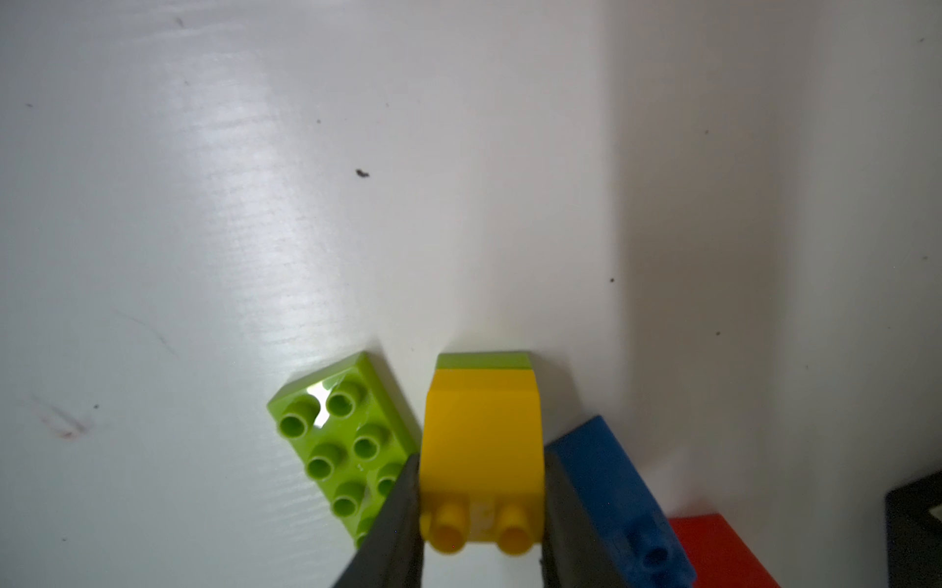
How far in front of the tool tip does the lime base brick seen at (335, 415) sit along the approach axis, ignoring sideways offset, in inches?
0.5 in

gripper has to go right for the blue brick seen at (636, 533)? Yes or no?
Yes

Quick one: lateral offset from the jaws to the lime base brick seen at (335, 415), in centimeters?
4.7 cm left

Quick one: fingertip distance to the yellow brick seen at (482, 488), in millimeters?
15 mm

